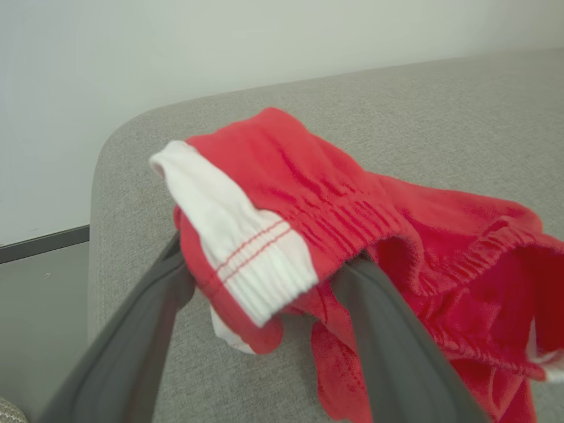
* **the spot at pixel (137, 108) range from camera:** 44.2 cm.
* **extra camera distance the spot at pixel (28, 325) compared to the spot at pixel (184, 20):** 5.9 cm.
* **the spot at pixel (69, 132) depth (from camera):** 43.1 cm.
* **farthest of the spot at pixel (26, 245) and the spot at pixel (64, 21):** The spot at pixel (26, 245).
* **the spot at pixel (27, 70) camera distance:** 34.3 cm.
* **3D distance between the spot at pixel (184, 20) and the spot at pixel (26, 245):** 51.3 cm.
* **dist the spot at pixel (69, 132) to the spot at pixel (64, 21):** 17.2 cm.
